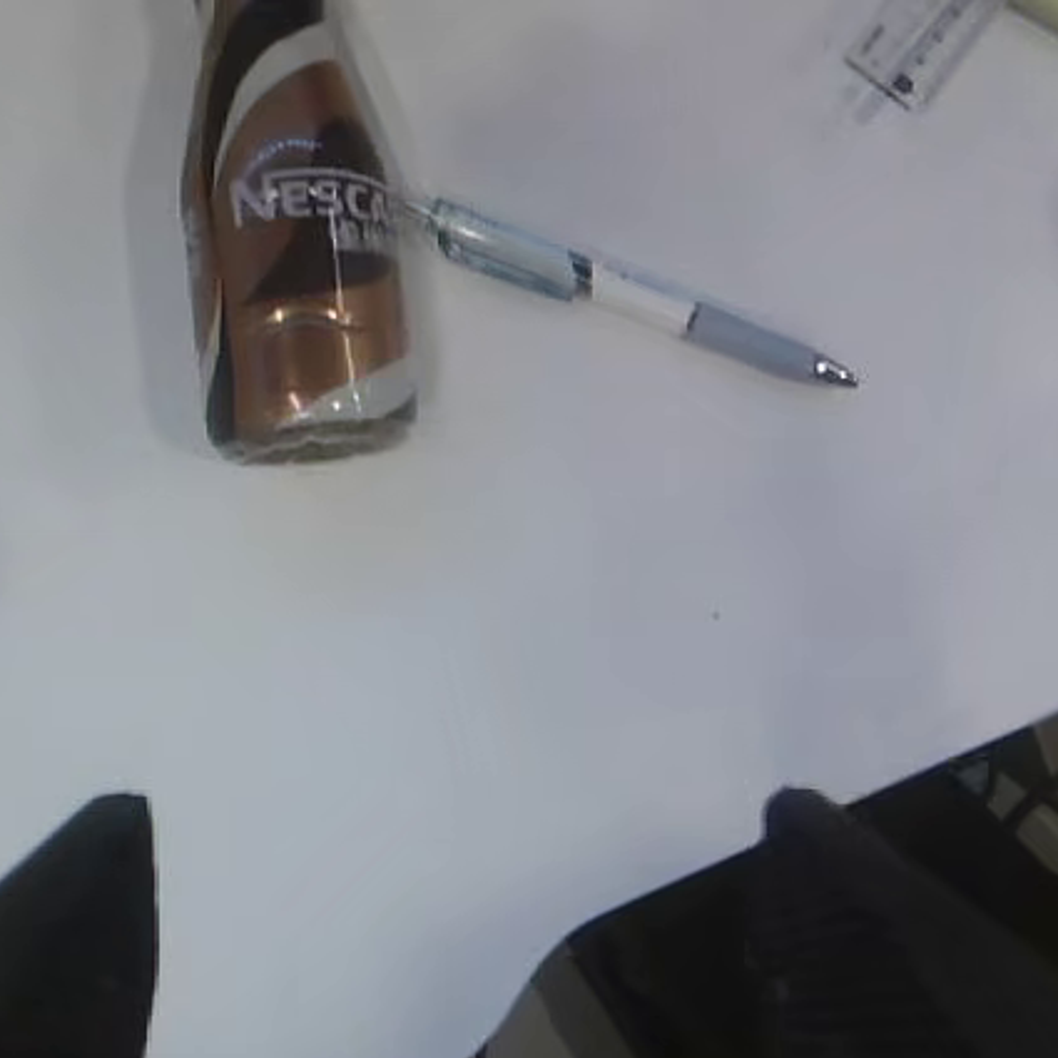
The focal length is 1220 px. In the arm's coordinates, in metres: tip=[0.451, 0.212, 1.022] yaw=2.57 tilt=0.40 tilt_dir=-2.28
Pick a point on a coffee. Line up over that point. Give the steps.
Coffee: at (297, 237)
Spot straight below the gripper: (392, 683)
Error right in the image ≈ -0.027 m
Error up in the image ≈ 0.118 m
Image right, in the arm's axes = (cos(yaw), sin(yaw)) = (cos(2.57), sin(2.57)) = (-0.841, 0.541)
Image up, in the arm's axes = (-sin(yaw), cos(yaw)) = (-0.541, -0.841)
Move = error right × image right + error up × image up = -0.027 × (-0.841, 0.541) + 0.118 × (-0.541, -0.841) = (-0.041, -0.114) m
Target = tip + move = (0.451, 0.212) + (-0.041, -0.114) = (0.410, 0.098) m
Distance to move = √((-0.041)² + (-0.114)²) = 0.121 m
Lined up before the move (within 0.02 m)? 0.121 ≥ 0.02, so no
